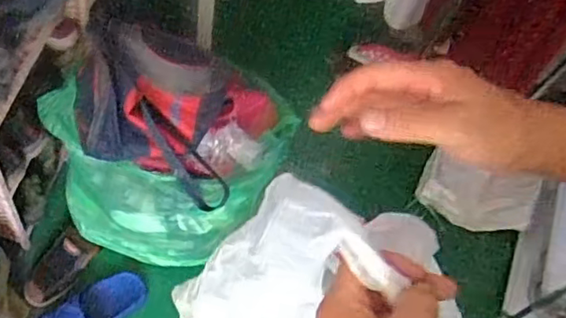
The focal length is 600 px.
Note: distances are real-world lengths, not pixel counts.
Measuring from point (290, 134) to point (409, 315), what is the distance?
0.875 meters

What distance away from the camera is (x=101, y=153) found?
3.834ft

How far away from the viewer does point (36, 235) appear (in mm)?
1363

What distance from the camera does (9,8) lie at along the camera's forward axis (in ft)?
3.329

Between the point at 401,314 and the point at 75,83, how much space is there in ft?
3.032

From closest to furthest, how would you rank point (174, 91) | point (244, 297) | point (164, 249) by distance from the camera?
point (244, 297)
point (174, 91)
point (164, 249)

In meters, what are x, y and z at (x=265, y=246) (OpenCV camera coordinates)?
(-0.017, 0.068, 0.468)

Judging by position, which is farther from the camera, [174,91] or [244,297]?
[174,91]

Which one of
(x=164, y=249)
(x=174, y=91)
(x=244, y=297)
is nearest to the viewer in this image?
(x=244, y=297)

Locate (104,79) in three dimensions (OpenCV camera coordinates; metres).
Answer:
(-0.352, -0.154, 1.121)

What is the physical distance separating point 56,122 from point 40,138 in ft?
0.330

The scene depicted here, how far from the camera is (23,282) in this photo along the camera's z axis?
1.342 m

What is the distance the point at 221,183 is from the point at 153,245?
0.237m

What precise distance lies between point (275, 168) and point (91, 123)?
38.8 cm

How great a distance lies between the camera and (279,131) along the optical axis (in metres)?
1.247

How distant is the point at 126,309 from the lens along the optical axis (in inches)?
57.45

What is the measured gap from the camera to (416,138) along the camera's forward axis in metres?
0.448

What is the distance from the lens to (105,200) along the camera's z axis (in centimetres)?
123.7

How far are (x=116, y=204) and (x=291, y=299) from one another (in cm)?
83.3

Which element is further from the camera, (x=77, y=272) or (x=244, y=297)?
(x=77, y=272)

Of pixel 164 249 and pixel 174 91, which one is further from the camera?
pixel 164 249

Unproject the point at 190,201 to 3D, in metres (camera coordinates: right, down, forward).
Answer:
(-0.191, 0.085, 1.192)

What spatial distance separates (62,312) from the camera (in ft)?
4.531
